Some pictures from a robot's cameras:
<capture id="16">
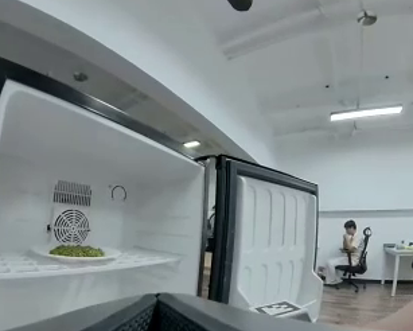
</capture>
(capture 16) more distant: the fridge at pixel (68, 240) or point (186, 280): Point (186, 280).
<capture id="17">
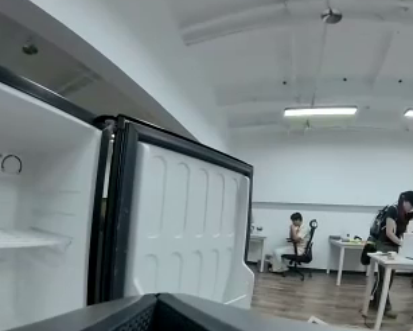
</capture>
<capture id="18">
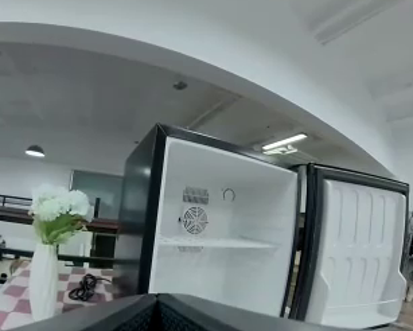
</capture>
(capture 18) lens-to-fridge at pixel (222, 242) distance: 45.4 centimetres.
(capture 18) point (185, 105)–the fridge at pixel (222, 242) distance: 349.5 centimetres.
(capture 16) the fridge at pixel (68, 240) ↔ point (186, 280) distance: 26.4 centimetres.
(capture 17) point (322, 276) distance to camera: 357.4 centimetres.
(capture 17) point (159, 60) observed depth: 211.1 centimetres.
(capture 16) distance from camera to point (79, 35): 102.0 centimetres.
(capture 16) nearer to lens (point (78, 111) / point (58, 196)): Point (78, 111).
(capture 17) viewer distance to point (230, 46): 285.7 centimetres.
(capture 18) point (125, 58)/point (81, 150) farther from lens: Point (81, 150).
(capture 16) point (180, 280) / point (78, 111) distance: 37.4 centimetres.
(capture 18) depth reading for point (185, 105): 368.3 centimetres.
